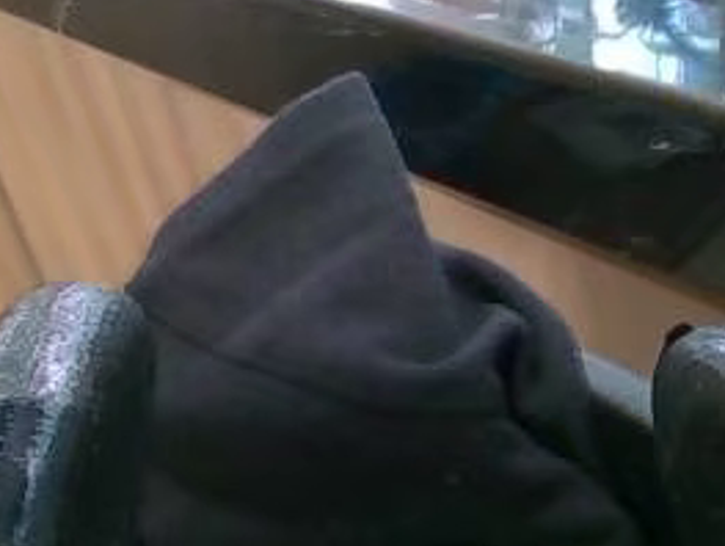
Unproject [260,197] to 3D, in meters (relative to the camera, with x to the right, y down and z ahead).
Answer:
(-0.022, -0.016, 0.233)

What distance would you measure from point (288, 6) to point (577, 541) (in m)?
0.462

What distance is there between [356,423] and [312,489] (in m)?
0.018

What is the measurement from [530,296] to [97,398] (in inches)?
6.35

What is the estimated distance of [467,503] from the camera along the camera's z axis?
221 mm

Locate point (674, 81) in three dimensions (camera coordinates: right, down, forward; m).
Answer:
(0.122, -0.075, 0.435)

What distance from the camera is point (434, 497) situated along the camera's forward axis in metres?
0.221

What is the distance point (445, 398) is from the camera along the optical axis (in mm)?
218

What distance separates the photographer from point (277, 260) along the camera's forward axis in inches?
9.09

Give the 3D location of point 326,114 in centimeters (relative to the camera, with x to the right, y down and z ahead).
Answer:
(-0.8, -3.4, 23.6)

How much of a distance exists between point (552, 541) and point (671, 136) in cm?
26.5

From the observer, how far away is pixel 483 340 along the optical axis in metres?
0.223

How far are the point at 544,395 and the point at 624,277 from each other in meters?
0.318

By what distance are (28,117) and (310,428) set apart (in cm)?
86.9

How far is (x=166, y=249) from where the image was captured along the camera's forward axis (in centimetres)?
23.7

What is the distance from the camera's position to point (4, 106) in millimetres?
1047

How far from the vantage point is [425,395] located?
0.218 m

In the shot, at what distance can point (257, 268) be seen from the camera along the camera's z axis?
231 millimetres
